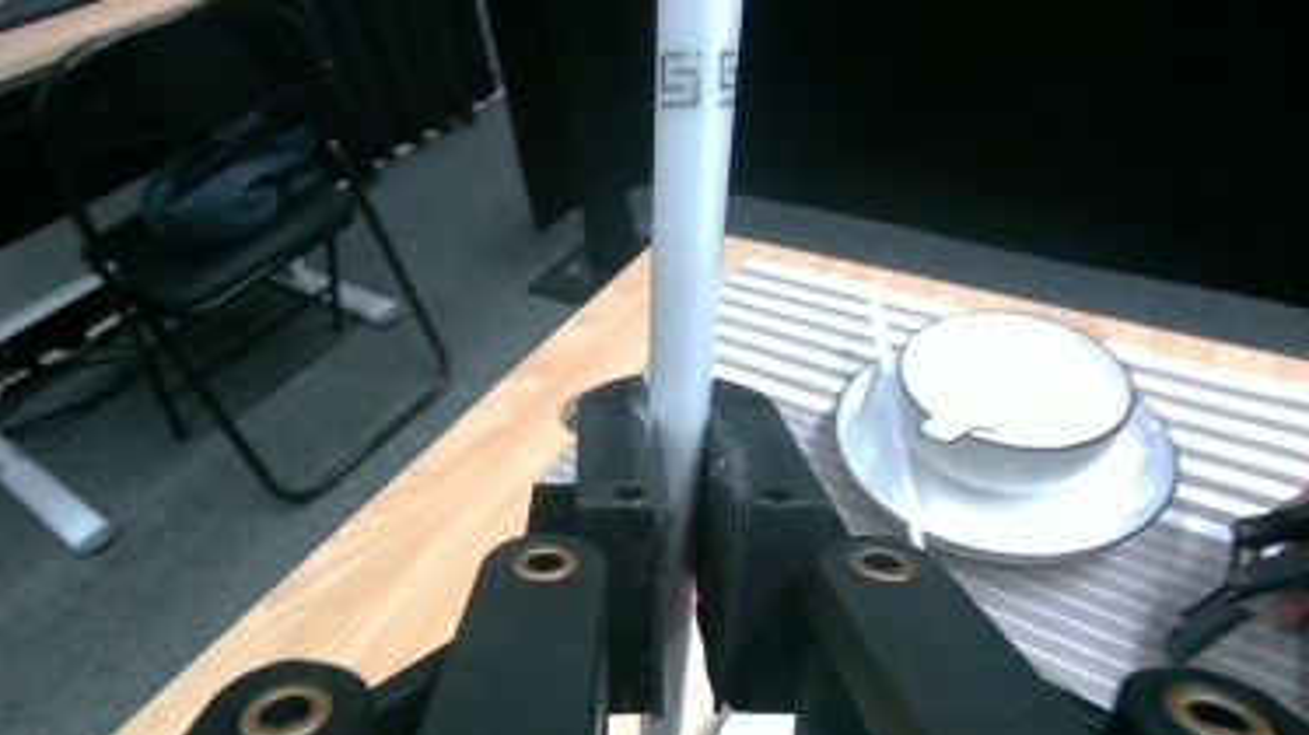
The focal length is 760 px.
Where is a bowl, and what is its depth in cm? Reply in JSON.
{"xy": [1016, 393], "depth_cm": 42.7}
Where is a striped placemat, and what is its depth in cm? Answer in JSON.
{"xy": [1086, 610], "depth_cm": 38.1}
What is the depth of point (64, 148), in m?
0.941
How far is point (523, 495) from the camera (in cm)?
49.5
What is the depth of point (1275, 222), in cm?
120.1
